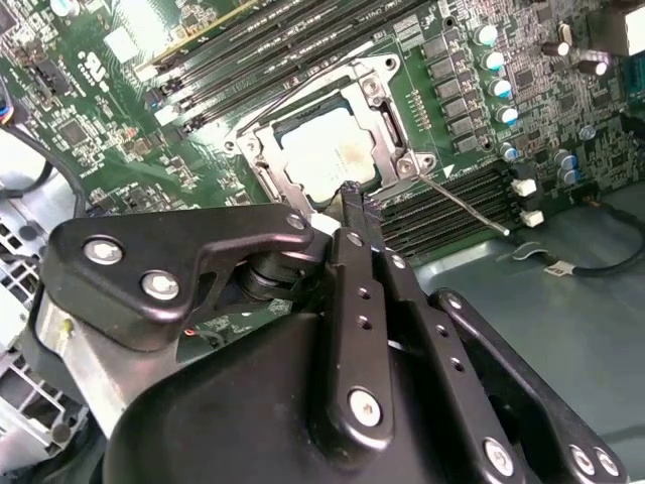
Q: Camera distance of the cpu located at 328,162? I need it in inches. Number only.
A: 8.4
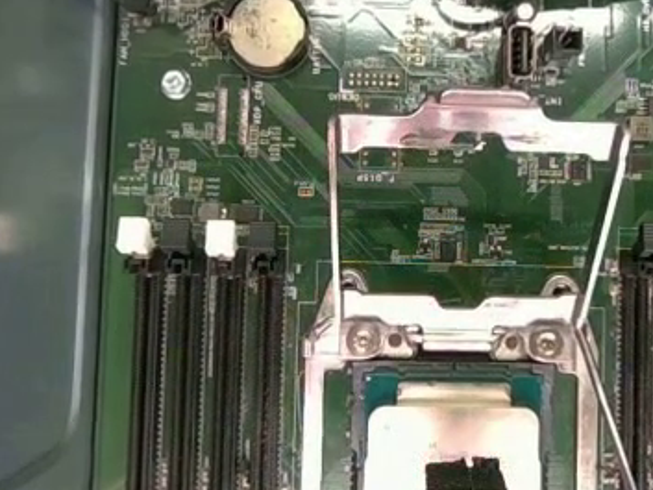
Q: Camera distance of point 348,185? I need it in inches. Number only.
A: 7.5
